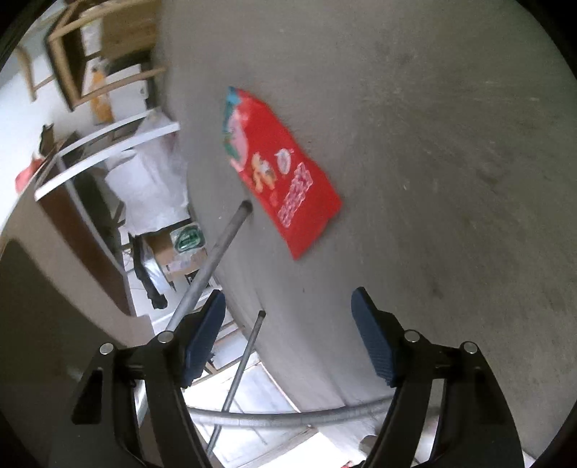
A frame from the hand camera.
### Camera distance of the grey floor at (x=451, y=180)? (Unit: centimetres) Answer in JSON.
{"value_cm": 9.8}

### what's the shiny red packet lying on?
The red packet is lying on the grey floor.

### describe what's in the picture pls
A gripper with two dark fingers hovers over a grey floor with a shiny red packet on it, with metal furniture legs and assorted clutter off to the left.

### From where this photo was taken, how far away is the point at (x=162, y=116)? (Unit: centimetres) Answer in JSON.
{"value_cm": 75.1}

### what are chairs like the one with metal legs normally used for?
Sitting on

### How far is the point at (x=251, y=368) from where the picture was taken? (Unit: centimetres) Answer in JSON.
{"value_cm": 180.6}

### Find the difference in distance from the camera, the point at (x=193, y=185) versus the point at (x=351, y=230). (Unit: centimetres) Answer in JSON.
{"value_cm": 61.6}

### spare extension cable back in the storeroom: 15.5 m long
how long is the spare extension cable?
The spare extension cable is 15.5 m long.

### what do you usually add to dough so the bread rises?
Yeast

